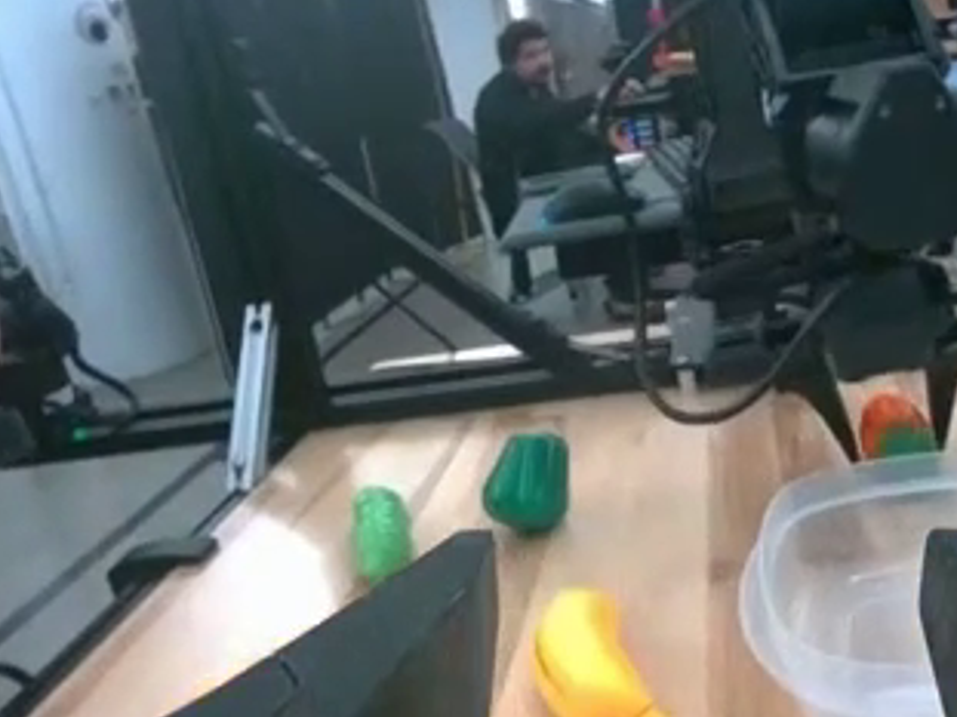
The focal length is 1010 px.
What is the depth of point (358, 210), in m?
0.737
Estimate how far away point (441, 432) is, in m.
0.747
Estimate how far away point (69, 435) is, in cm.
82.2
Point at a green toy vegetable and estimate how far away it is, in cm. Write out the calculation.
Pixel: (530, 472)
Edge pixels: (526, 435), (526, 530)
Size in the image = 530 - 435 = 95 px
Actual size ≈ 5.3 cm
Distance = focal length * actual size / size in the image = 1010 * 5.3 / 95 = 56.3 cm
